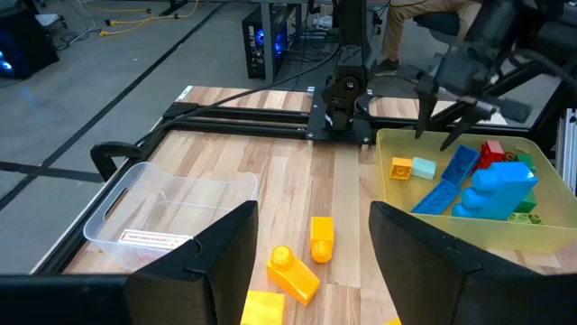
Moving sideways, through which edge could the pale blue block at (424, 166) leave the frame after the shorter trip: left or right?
Right.
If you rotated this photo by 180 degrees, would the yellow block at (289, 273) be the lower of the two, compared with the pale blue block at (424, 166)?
No.
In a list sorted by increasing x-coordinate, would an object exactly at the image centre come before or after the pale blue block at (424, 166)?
Before.
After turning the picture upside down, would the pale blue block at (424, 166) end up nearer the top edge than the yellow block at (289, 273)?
No.
